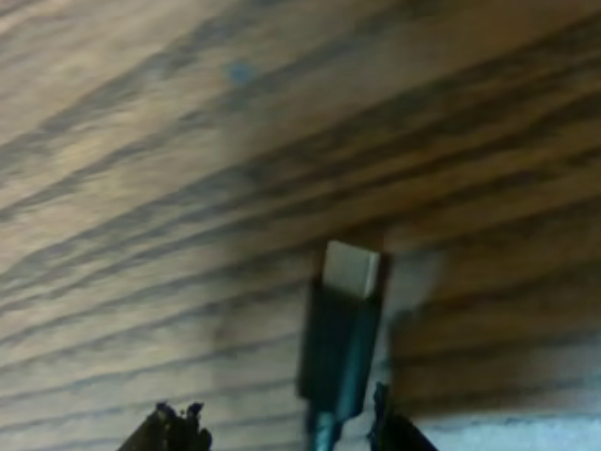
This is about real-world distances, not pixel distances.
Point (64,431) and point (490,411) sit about ten centimetres from each other.
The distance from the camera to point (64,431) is fourteen centimetres.
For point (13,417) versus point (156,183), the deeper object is point (13,417).
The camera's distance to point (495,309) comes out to nine centimetres.
